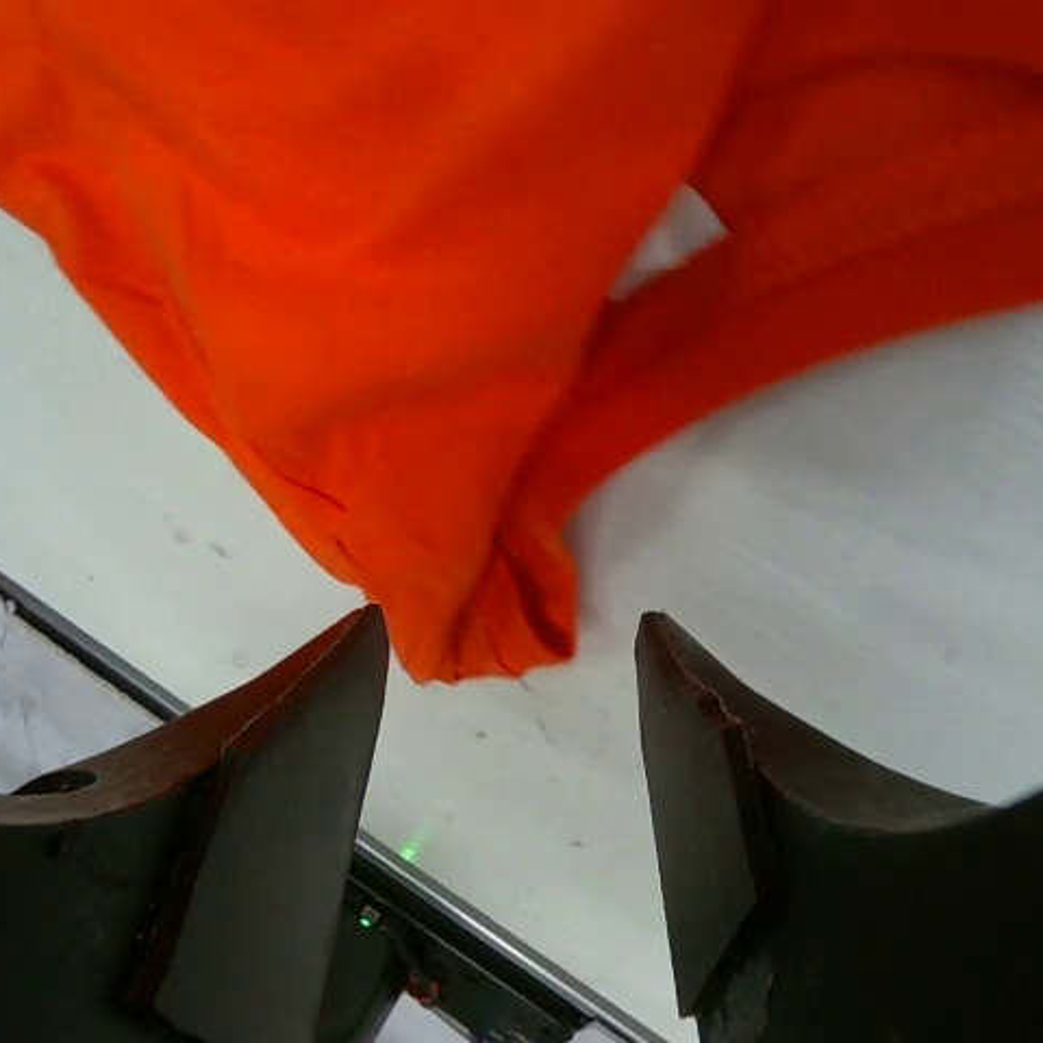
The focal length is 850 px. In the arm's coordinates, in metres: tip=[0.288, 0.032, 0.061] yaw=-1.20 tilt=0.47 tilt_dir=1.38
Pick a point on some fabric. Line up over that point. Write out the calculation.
Fabric: at (355, 222)
Going straight down, the gripper lands at: (612, 482)
Gap right in the picture ≈ -0.045 m
Gap up in the picture ≈ 0.055 m
Picture right, in the arm's axes = (cos(yaw), sin(yaw)) = (cos(-1.20), sin(-1.20)) = (0.362, -0.932)
Picture up, in the arm's axes = (-sin(yaw), cos(yaw)) = (0.932, 0.362)
Move = gap right × picture right + gap up × picture up = -0.045 × (0.362, -0.932) + 0.055 × (0.932, 0.362) = (0.035, 0.062) m
New position = tip + move = (0.288, 0.032) + (0.035, 0.062) = (0.323, 0.094) m
Distance to move = √(0.035² + 0.062²) = 0.071 m
Lined up before moving (within 0.02 m)? 0.071 ≥ 0.02, so no
